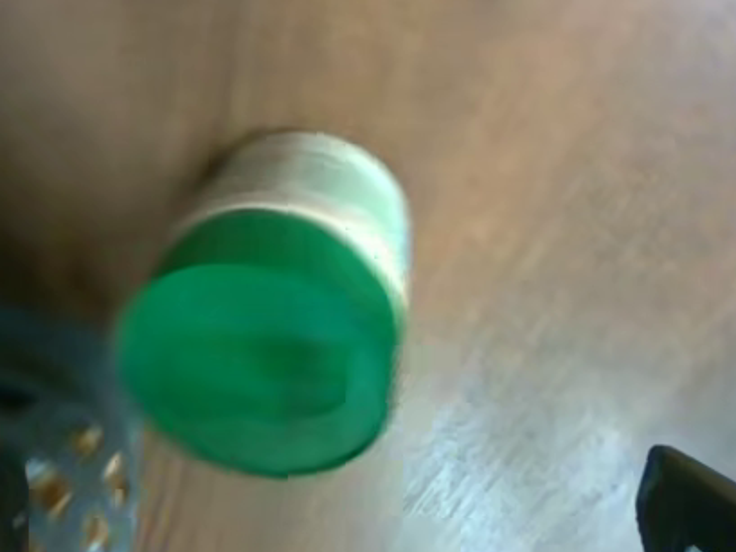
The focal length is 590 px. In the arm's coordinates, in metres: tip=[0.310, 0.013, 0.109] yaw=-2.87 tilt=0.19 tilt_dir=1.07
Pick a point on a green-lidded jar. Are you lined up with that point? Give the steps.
Green-lidded jar: pixel (263, 320)
Where the gripper would land: (362, 338)
Gap right in the picture ≈ -0.022 m
Gap up in the picture ≈ 0.003 m
Picture right, in the arm's axes = (cos(yaw), sin(yaw)) = (cos(-2.87), sin(-2.87)) = (-0.963, -0.268)
Picture up, in the arm's axes = (-sin(yaw), cos(yaw)) = (0.268, -0.963)
Move = gap right · picture right + gap up · picture up = -0.022 · (-0.963, -0.268) + 0.003 · (0.268, -0.963) = (0.022, 0.003) m
Target = tip + move = (0.310, 0.013) + (0.022, 0.003) = (0.332, 0.016) m
Distance to move = √(0.022² + 0.003²) = 0.022 m
Lined up (within 0.02 m)? 0.022 ≥ 0.02, so no
